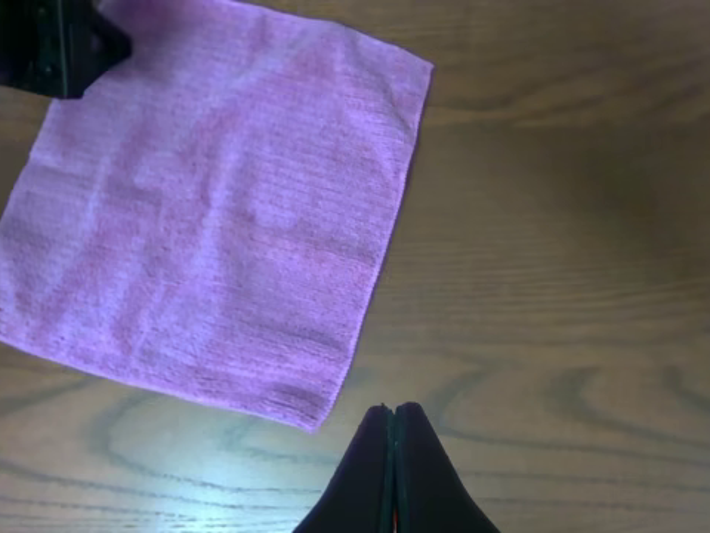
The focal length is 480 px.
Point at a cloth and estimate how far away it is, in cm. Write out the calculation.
Position in the image: (187, 249)
Endpoints: (35, 142), (385, 252)
Size in pixels = √((385 - 35)² + (252 - 142)²) = 367 px
Physical size ≈ 28.7 cm
Depth = focal length · physical size / size in pixels = 480 · 28.7 / 367 = 37.5 cm
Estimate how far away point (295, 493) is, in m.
0.329
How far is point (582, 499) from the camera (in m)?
0.323
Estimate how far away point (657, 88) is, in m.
0.364
